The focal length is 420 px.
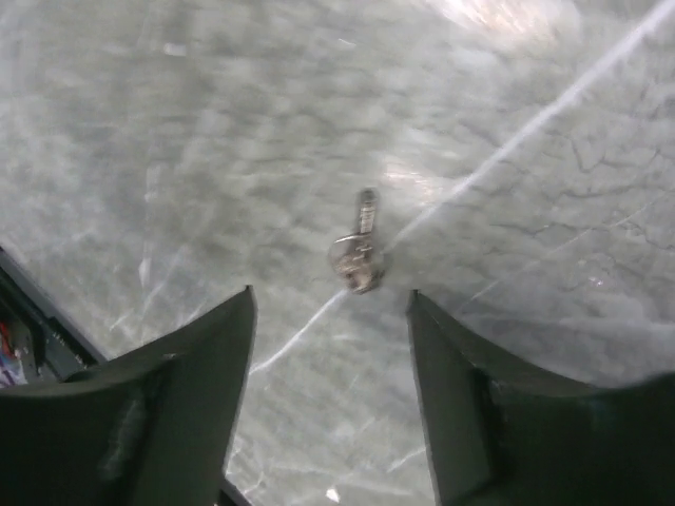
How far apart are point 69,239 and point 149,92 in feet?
0.554

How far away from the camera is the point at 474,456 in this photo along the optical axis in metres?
0.071

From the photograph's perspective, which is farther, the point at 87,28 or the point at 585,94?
the point at 87,28

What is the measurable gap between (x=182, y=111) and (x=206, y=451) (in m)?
0.165

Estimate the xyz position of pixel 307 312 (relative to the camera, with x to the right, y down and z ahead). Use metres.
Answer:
(-0.018, 0.029, 0.197)

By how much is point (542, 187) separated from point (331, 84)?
0.083m

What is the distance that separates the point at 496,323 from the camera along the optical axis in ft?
0.481

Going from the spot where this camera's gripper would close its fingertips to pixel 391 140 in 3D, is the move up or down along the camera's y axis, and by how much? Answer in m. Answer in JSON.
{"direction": "up", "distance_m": 0.058}

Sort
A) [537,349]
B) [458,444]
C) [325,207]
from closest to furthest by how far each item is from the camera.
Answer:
[458,444], [537,349], [325,207]

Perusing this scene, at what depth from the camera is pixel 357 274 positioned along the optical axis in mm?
174

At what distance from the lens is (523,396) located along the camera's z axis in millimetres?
55

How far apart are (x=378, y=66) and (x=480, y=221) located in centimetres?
6.4

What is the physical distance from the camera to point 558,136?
12.0 centimetres

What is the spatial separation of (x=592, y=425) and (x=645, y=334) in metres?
0.103

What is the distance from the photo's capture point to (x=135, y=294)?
0.283m

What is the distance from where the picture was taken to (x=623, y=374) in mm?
129

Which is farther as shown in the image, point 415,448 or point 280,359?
point 280,359

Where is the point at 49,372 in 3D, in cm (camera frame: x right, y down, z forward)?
(-30.4, 12.5, 42.1)

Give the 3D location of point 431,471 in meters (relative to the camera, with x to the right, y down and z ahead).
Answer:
(0.038, 0.097, 0.180)

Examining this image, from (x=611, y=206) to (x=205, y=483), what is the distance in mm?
130

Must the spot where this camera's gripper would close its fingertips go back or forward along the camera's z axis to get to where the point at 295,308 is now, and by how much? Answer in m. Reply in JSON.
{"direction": "forward", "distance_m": 0.051}

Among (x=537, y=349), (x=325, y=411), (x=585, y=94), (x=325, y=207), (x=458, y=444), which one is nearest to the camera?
(x=458, y=444)

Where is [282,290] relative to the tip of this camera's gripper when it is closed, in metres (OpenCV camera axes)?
(-0.025, 0.001, 0.053)

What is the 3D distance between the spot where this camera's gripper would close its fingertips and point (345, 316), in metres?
0.037

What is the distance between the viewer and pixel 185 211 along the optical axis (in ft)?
0.742

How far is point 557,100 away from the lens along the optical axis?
0.117 m

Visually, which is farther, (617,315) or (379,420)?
(379,420)
